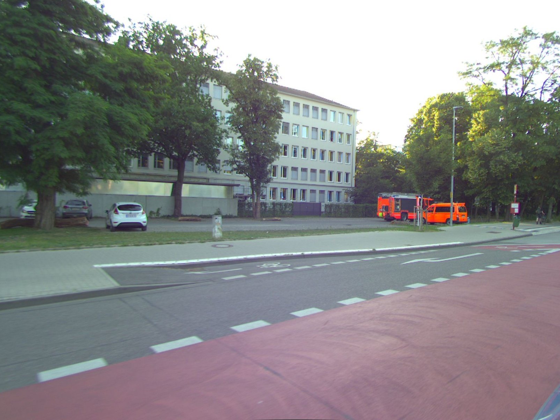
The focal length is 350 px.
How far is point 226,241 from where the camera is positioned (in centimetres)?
1310

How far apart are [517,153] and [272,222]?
87.7ft

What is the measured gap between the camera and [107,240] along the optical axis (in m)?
13.2

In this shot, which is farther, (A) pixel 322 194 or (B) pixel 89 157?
(A) pixel 322 194

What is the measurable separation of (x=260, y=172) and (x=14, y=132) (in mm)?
22615

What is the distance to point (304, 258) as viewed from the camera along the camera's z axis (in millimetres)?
10703

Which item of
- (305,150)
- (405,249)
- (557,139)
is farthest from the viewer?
(305,150)

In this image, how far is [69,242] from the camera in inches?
476

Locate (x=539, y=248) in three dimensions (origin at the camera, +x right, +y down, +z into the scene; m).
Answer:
(10.59, 1.51, 13.70)

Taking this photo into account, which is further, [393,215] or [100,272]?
[393,215]

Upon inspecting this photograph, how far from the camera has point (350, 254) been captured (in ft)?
39.1

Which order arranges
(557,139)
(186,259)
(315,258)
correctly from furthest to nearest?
(557,139) > (315,258) > (186,259)

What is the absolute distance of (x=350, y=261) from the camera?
1016 cm

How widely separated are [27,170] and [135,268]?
12.4m

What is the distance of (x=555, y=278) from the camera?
7.46m

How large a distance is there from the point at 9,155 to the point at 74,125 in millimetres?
2907

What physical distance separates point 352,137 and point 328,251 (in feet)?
164

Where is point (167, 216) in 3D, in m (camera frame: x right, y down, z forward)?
(-10.81, 0.59, 34.17)

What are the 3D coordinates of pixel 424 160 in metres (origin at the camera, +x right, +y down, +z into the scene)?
(8.81, -2.90, 20.80)

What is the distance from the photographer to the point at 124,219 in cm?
1764

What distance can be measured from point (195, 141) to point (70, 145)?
52.7 ft

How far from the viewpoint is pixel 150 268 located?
8429 millimetres
